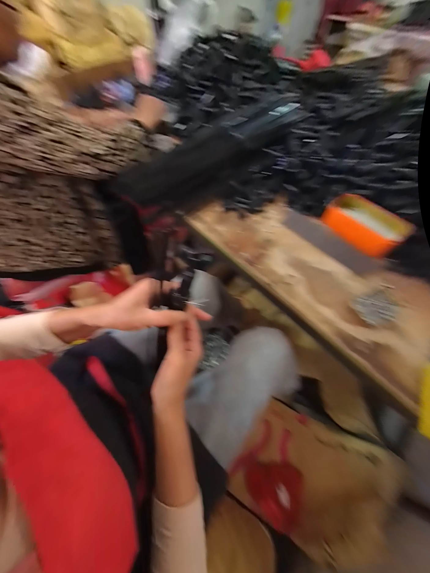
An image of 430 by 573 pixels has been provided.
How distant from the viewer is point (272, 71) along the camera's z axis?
665 millimetres

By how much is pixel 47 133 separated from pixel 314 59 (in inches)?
45.57

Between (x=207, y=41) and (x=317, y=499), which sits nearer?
(x=317, y=499)

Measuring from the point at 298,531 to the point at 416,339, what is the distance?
70.1 cm

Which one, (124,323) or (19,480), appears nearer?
(19,480)

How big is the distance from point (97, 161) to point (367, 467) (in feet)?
3.836

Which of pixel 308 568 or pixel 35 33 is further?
pixel 35 33

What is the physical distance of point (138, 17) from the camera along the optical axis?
1426 mm

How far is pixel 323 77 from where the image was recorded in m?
0.714

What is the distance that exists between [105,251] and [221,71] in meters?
0.751

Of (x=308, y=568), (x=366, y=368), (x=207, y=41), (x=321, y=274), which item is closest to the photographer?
(x=366, y=368)

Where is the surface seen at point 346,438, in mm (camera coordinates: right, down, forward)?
(454, 524, 676)

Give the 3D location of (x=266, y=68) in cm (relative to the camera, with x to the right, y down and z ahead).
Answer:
(17.4, -73.6, 66.5)

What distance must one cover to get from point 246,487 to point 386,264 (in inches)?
35.26

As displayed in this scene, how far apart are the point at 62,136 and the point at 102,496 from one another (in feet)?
2.076

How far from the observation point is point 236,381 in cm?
37.3

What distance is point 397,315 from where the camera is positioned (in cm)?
34.8

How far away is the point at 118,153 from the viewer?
0.503 metres

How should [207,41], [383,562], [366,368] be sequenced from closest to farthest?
[366,368], [383,562], [207,41]

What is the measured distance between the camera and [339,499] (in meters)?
0.603

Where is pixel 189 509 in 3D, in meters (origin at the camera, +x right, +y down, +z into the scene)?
(-0.035, 0.302, 0.266)

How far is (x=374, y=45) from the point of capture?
4.538ft

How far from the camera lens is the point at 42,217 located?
1.883 ft
